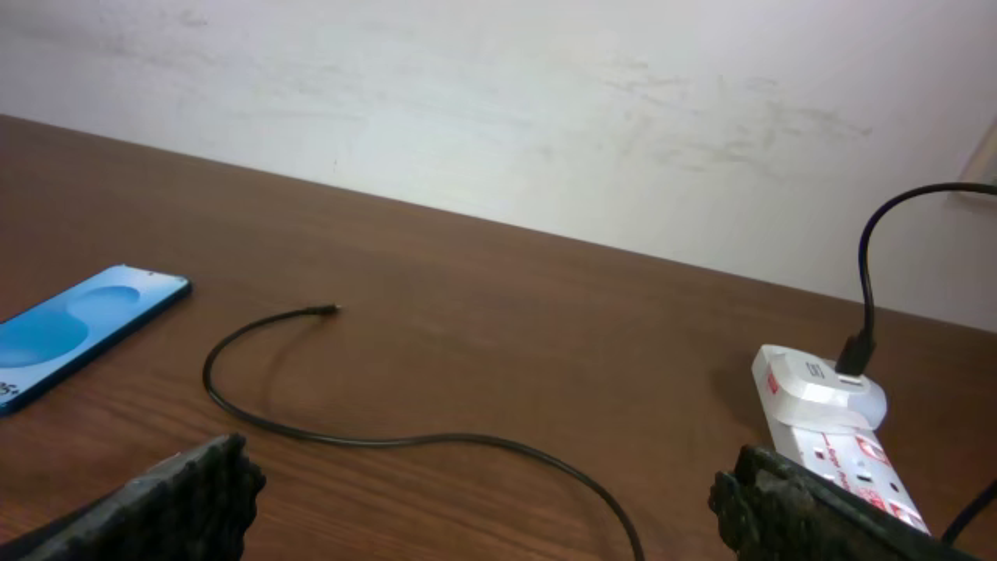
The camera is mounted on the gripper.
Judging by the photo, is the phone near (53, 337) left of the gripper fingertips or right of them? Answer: left
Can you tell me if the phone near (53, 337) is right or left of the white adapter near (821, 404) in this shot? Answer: left
